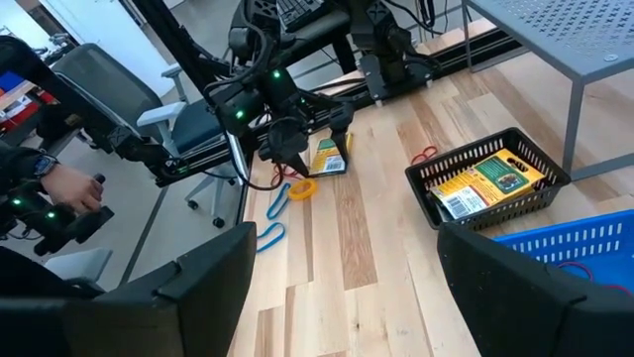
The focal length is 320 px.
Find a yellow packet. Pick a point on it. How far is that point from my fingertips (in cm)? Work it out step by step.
Where the fingertips would meet: pixel (348, 234), depth ≈ 10.9 cm
Yellow packet: pixel (500, 178), depth ≈ 40.1 cm
Ahead = object depth − fingertip depth = 40.1 − 10.9 = 29.2 cm
Right of the fingertips ≈ 22.0 cm
Down from the fingertips ≈ -1.9 cm
Straight-line distance = √(ahead² + right² + down²) = √(29.2² + 22.0² + (-1.9)²) = 36.6 cm
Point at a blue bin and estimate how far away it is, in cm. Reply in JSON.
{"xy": [590, 242], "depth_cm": 31.9}
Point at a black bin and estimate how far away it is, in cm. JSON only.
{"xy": [428, 174], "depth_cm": 45.2}
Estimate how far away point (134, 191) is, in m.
2.677
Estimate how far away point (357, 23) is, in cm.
58.8
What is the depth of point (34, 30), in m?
3.669
